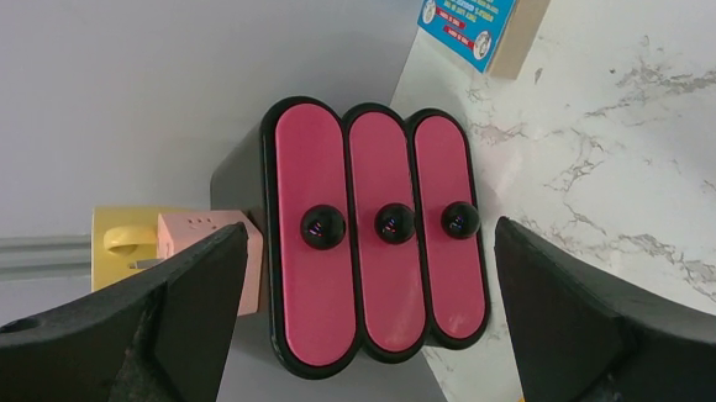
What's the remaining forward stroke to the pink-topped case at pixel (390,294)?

3 in or so.

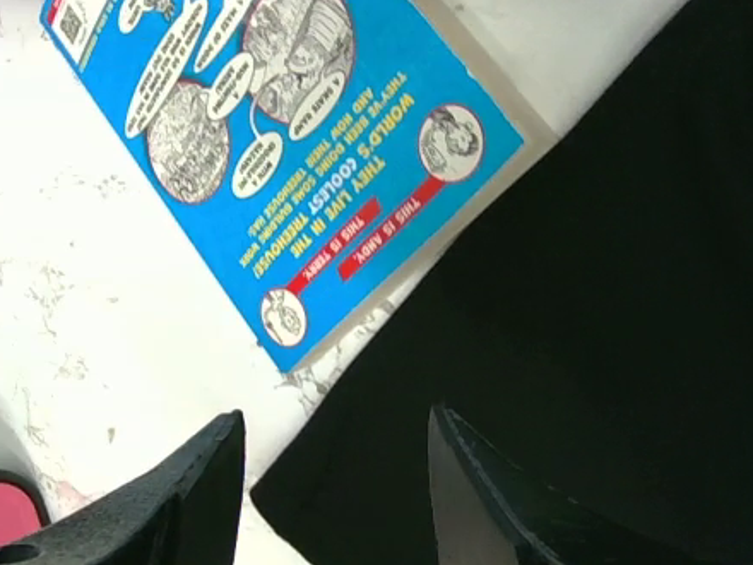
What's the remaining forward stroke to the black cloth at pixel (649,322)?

2 in or so.

